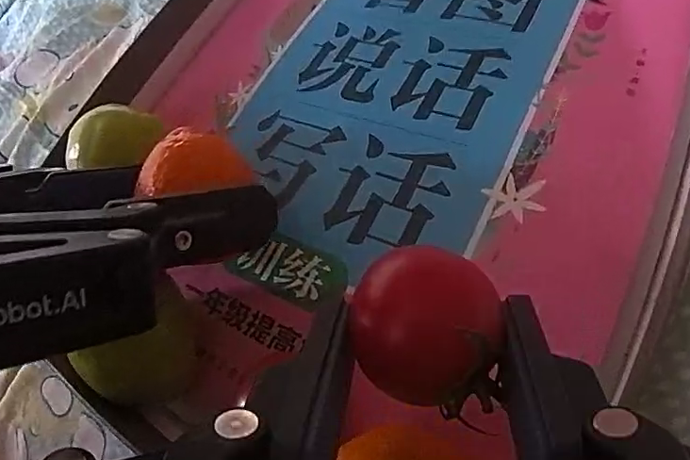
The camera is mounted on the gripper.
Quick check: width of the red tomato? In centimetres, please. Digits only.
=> 3.0
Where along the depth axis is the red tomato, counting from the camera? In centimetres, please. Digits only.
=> 10.5
